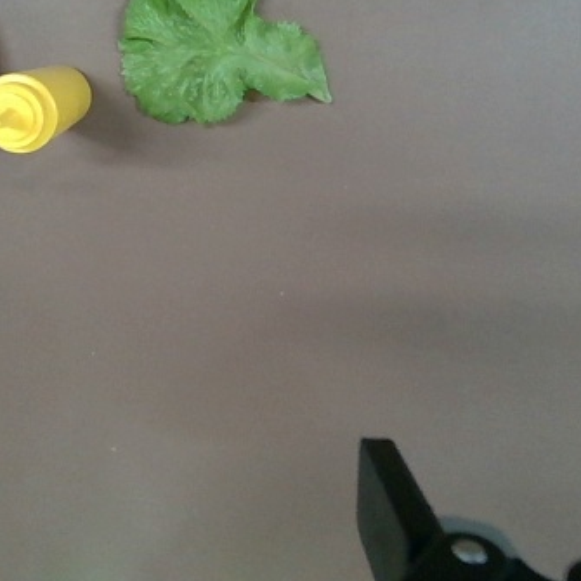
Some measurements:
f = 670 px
Project the fingertip-to-green lettuce leaf vector onto the approach axis: how long is it, in cm?
37.0

How far sideways must you move the gripper to be aligned with the green lettuce leaf, in cm? Positive means left.
-0.4

